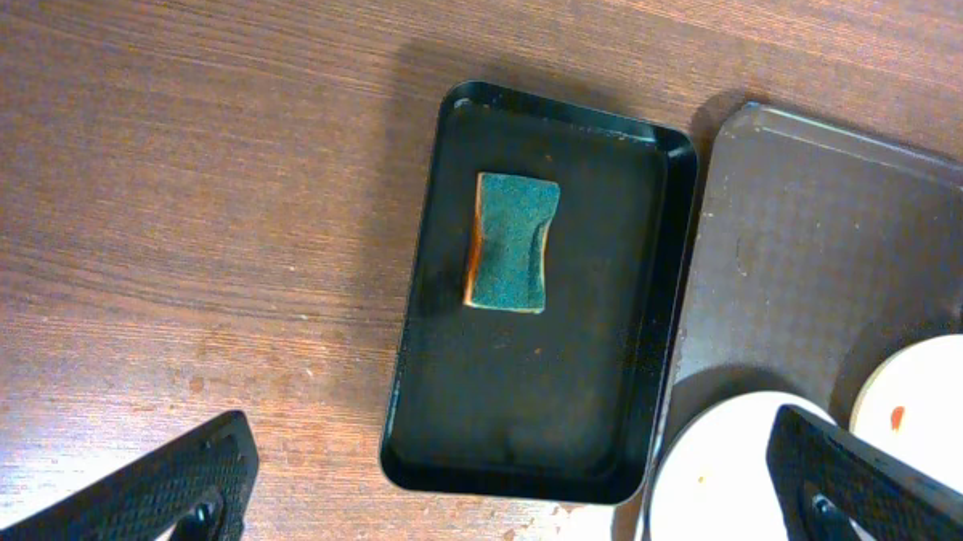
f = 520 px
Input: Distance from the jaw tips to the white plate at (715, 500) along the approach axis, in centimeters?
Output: The white plate at (715, 500): 22.4 cm.
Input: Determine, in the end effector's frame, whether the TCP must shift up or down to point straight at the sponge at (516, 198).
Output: In gripper coordinates, pointing straight at the sponge at (516, 198) requires the gripper to move down.
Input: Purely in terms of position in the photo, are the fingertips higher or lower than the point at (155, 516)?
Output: The fingertips are higher in the photo.
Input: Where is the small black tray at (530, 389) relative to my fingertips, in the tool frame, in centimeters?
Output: The gripper should go 1.1 cm to the right, 19.3 cm down and 23.7 cm forward.
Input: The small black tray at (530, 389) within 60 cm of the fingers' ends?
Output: yes
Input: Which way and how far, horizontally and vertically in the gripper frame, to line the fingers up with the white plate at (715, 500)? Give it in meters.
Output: The sideways and vertical offset from the gripper's axis to the white plate at (715, 500) is 0.165 m to the right and 0.300 m down.
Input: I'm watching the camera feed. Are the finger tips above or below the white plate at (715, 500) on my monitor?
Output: In the image, the finger tips are above the white plate at (715, 500).
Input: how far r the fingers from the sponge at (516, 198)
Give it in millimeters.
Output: Distance is 276 mm.
